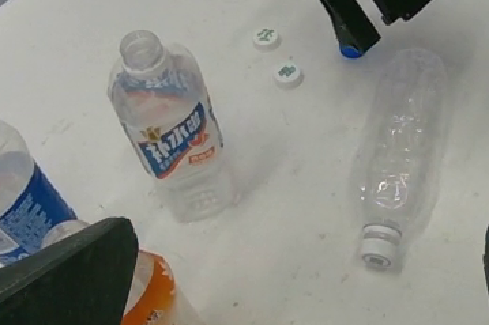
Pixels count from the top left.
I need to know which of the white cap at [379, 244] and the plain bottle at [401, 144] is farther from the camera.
The plain bottle lies farther out.
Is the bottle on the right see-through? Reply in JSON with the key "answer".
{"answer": "yes"}
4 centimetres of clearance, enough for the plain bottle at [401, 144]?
nope
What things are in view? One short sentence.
There are several plastic bottles, loose white caps and some dark gripper parts on or above a white surface.
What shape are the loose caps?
The loose caps are round, like short discs.
